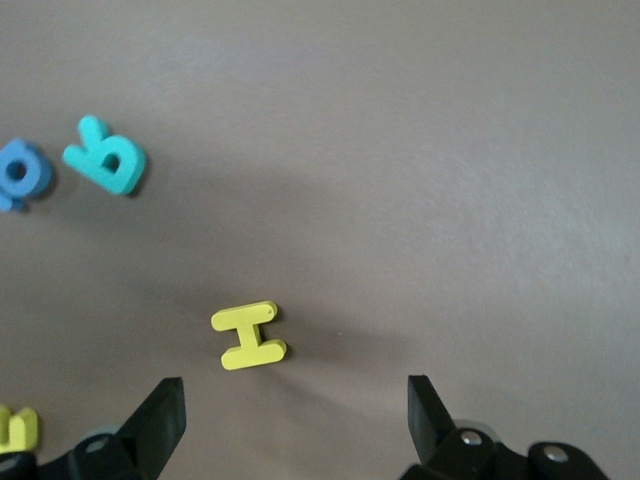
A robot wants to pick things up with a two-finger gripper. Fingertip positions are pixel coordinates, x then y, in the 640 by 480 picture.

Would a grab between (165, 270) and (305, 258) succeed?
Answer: No

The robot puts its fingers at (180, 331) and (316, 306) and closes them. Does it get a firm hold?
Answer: Yes

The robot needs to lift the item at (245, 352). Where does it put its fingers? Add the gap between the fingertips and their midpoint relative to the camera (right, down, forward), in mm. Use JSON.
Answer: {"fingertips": [[200, 343], [302, 320]], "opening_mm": 54, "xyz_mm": [-35, 45, 192]}

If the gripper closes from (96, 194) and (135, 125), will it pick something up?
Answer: Yes

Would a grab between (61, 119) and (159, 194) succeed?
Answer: Yes

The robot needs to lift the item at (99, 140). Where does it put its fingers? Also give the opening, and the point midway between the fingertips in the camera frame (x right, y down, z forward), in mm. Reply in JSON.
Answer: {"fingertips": [[88, 198], [134, 112]], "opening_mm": 48, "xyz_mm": [-103, -42, 188]}

